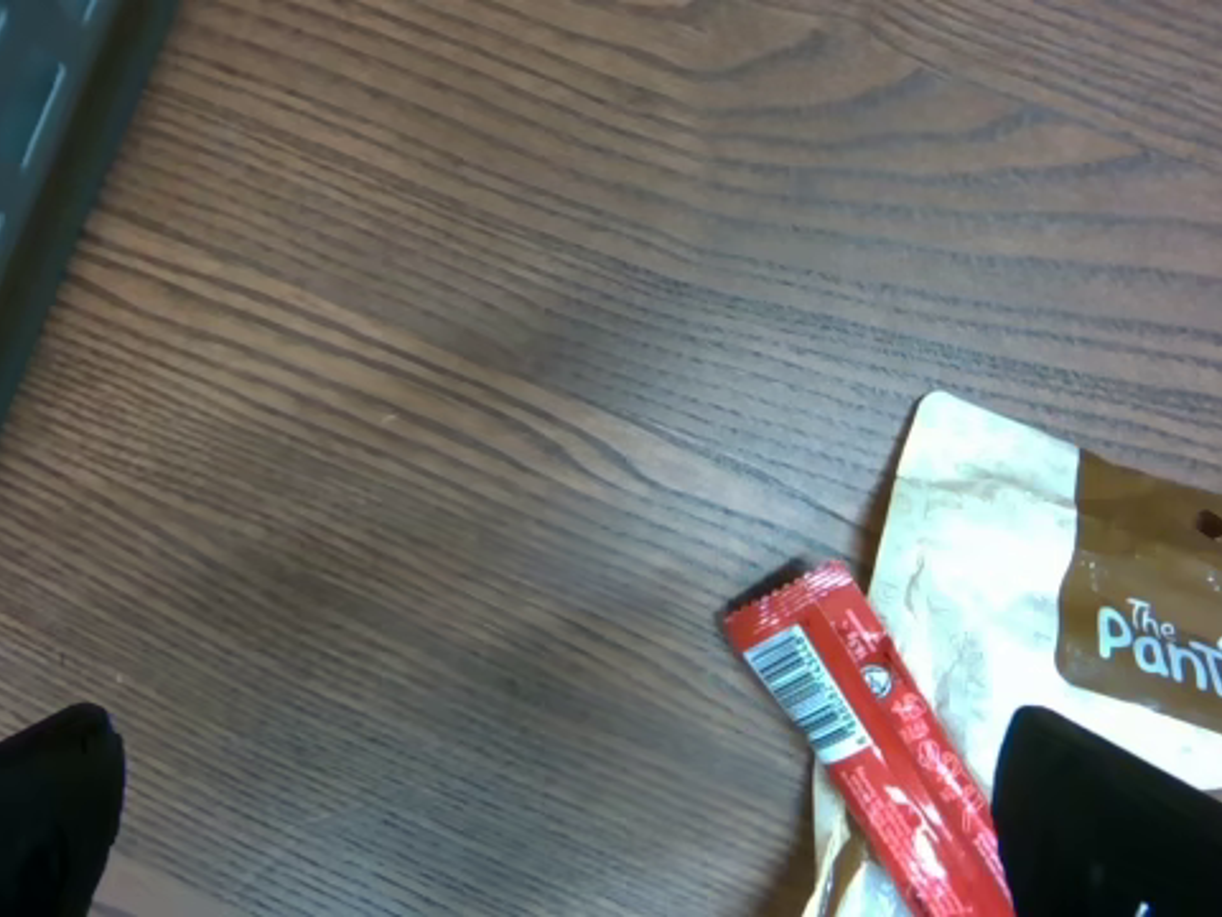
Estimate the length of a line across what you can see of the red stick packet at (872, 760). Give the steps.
Real size ≈ 2.8 cm
Endpoints: (835, 784), (935, 723)
Apparent size = √((935 − 835)² + (784 − 723)²) = 117 px
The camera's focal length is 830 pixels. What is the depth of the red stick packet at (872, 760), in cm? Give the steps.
Depth = focal length × real size / apparent size = 830 × 2.8 / 117 = 19.9 cm
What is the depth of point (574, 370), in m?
0.225
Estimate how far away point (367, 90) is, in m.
0.231
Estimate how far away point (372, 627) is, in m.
0.222
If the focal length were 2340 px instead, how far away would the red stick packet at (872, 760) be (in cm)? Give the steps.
Depth = focal length × real size / apparent size = 2340 × 2.8 / 117 = 56.0 cm
